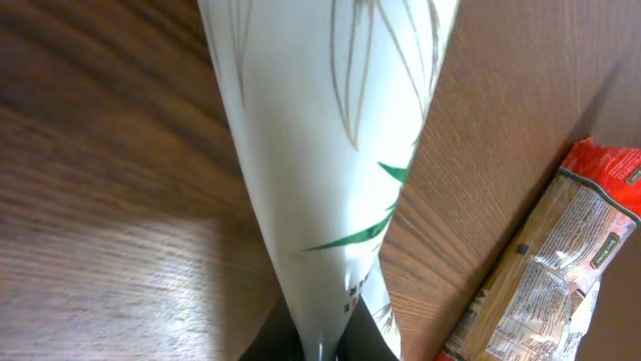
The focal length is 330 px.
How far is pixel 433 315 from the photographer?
0.756 ft

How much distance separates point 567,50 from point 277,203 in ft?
0.78

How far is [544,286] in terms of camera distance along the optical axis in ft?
0.81

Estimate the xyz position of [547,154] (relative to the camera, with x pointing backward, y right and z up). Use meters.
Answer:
(-0.258, 0.184, 0.019)

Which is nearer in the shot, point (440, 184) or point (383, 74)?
point (383, 74)

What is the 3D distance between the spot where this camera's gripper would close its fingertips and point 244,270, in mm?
28

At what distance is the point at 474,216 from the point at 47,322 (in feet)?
0.70

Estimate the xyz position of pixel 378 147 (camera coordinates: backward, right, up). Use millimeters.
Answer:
(-69, 13, 7)

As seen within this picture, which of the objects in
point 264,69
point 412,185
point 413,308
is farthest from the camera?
point 413,308

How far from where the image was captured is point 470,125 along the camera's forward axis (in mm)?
165

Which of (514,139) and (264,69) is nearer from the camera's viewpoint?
(264,69)

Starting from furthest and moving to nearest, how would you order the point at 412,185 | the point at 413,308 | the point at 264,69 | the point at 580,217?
1. the point at 580,217
2. the point at 413,308
3. the point at 412,185
4. the point at 264,69

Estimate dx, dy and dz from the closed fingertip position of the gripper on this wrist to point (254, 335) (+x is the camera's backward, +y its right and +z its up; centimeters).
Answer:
(-2.7, -2.3, -2.4)

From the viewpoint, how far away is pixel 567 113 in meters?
0.25

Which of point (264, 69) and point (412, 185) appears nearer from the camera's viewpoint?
point (264, 69)

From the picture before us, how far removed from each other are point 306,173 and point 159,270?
0.05m

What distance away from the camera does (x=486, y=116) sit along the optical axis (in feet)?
0.57

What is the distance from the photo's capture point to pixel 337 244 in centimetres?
7.0

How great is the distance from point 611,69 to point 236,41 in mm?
360

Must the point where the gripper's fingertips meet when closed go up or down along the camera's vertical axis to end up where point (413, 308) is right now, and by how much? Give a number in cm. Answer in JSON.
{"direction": "down", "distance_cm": 4.7}

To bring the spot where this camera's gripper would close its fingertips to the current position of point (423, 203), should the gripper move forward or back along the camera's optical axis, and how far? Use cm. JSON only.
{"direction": "forward", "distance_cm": 6.9}

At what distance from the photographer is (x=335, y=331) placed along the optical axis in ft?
0.23

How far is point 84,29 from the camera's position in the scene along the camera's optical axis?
0.201ft

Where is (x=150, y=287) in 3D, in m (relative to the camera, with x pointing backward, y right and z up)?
(-0.089, -0.046, -0.030)

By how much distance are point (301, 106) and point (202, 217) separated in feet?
0.16

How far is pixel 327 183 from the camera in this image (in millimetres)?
66
